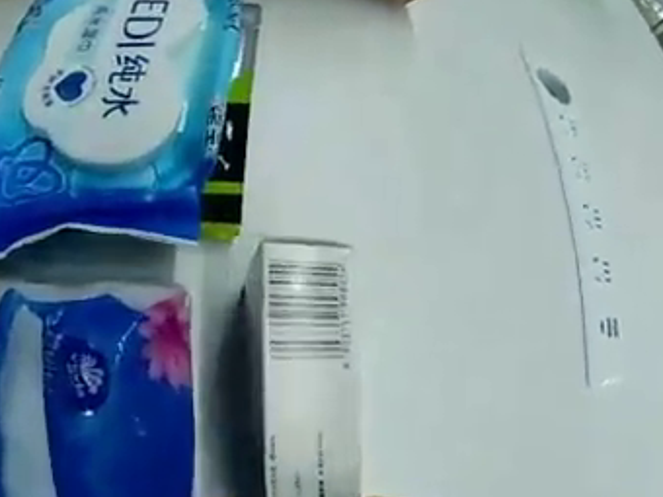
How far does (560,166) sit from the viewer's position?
275 mm

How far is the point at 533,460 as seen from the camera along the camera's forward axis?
7.57 inches

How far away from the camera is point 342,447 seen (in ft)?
0.336

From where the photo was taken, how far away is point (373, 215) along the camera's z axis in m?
0.202

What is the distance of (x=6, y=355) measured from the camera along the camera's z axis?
0.085 m

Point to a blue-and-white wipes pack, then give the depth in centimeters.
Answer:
[104,96], 13.9 centimeters

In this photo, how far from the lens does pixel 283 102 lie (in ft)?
0.679

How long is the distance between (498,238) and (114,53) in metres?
0.219

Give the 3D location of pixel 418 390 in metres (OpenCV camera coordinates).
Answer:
(0.042, 0.066, 0.182)

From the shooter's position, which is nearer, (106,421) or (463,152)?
(106,421)

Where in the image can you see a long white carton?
(303, 427)

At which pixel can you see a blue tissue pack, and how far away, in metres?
[73,445], 0.083 metres

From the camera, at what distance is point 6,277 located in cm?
13.6

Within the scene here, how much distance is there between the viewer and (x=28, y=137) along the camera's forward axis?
126mm

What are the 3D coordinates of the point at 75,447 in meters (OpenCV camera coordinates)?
(-0.068, 0.050, 0.083)

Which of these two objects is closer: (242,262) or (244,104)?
(242,262)

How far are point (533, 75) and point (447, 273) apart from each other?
22.7 cm

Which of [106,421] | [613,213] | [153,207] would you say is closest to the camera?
[106,421]

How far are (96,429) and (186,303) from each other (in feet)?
0.173

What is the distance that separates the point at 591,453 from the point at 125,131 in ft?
1.043
